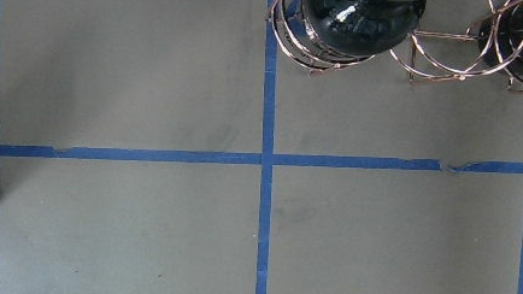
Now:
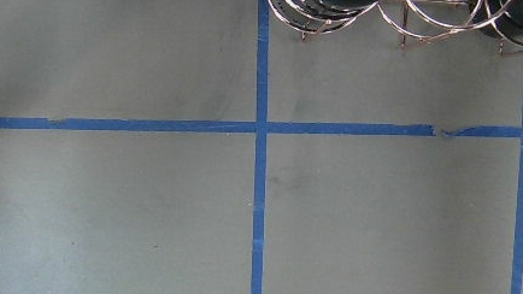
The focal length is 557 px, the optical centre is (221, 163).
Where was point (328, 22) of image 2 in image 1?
[336, 64]
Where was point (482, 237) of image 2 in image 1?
[487, 273]
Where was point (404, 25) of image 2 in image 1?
[412, 63]
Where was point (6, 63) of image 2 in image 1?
[13, 91]
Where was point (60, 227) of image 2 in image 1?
[64, 255]
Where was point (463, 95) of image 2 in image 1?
[470, 130]
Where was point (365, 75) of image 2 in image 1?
[372, 108]
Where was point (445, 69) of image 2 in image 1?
[453, 104]
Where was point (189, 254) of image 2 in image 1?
[193, 284]
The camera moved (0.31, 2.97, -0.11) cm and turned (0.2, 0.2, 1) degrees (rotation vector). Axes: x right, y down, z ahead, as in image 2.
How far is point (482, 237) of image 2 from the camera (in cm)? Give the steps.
Match in image 1: (487, 273)
Lens distortion: small
With the camera's turn undone = (487, 273) rotated by (-0.2, -0.2, -1) degrees = (487, 270)
Disparity in y = 270 - 237 = 33 px
Pixels from centre = 270 - 163 = 107 px
Depth = (focal length · move down - pixels from centre · move ahead) / disparity = (557 · 2.97 - 107 · (-0.11)) / 33 = (1654.29 - (-11.77)) / 33 = 1666.06 / 33 = 50.5 cm
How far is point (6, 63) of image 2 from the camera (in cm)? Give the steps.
Match in image 1: (13, 91)
Lens distortion: small
With the camera's turn undone = (13, 91) rotated by (-0.2, -0.2, -1) degrees = (10, 97)
Disparity in y = 97 - 63 = 34 px
Pixels from centre = 97 - 163 = -66 px
Depth = (focal length · move down - pixels from centre · move ahead) / disparity = (557 · 2.97 - (-66) · (-0.11)) / 34 = (1654.29 - 7.26) / 34 = 1647.03 / 34 = 48.4 cm
